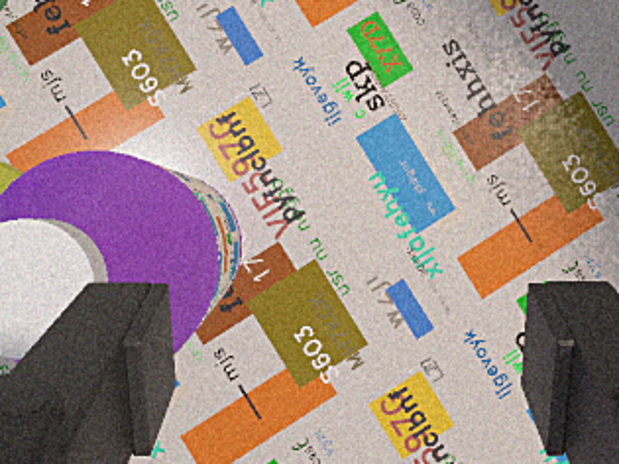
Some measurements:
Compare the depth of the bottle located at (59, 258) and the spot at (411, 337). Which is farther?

the spot at (411, 337)

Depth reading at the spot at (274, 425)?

roughly 0.38 meters

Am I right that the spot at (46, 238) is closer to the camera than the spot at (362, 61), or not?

yes

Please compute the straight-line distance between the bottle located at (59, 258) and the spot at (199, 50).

roughly 0.22 meters

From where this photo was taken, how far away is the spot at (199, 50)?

roughly 0.38 meters

